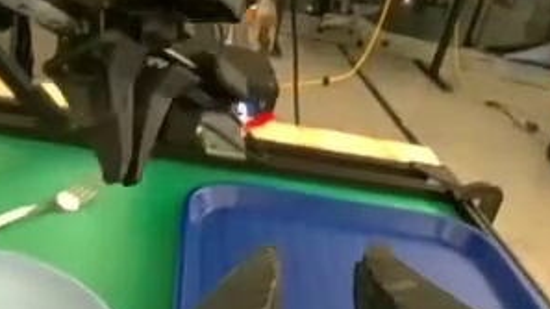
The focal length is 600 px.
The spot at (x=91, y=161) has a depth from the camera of 26.2 in.
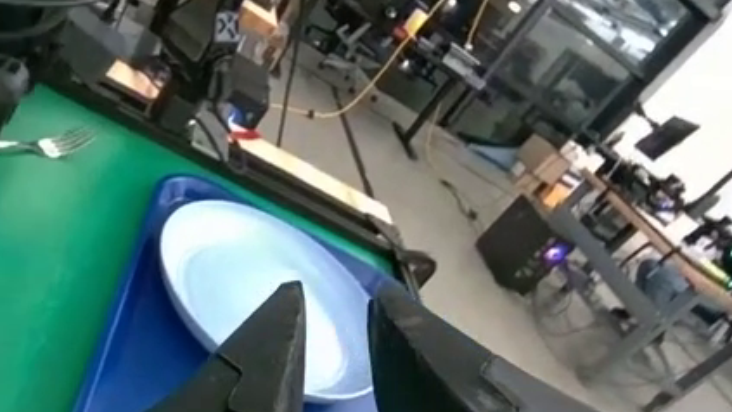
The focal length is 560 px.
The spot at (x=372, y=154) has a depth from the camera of 162.5 in.
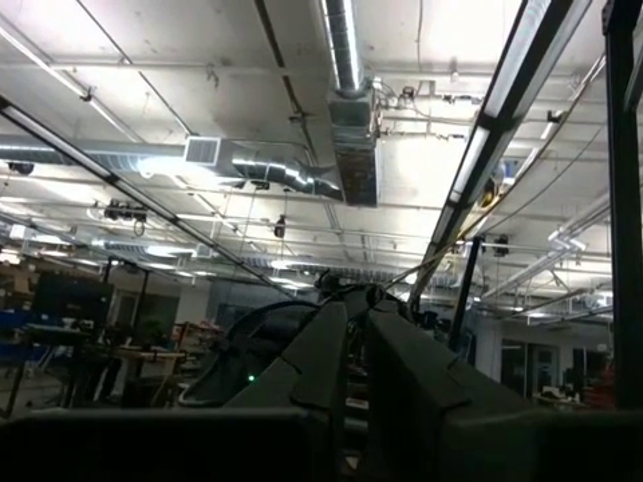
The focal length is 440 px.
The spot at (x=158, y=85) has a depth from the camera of 132.2 in.
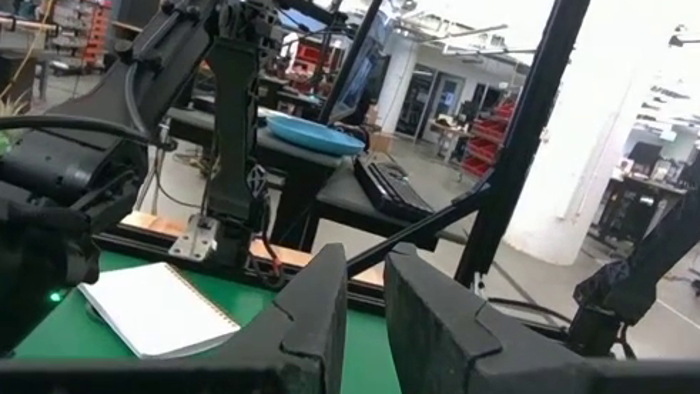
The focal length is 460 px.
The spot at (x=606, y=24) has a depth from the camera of 162.4 in.
